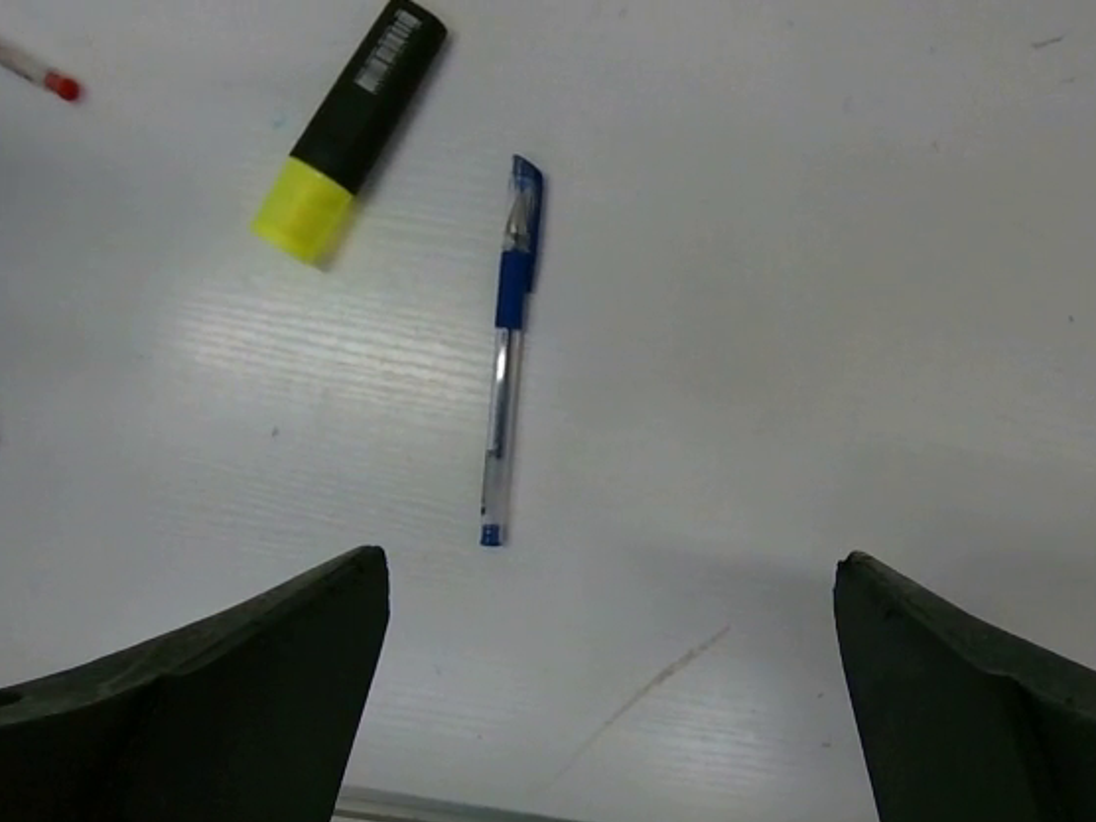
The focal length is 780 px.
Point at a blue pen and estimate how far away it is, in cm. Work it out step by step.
Location: (523, 237)
Edges: (487, 546), (530, 164)
Size in pixels = √((530 − 487)² + (546 − 164)²) = 384 px
Real size ≈ 14.6 cm
Distance from the camera = focal length × real size ÷ size in pixels = 780 × 14.6 ÷ 384 = 29.7 cm
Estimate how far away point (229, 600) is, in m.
0.305
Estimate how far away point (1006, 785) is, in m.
0.079
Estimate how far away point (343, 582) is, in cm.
12.7
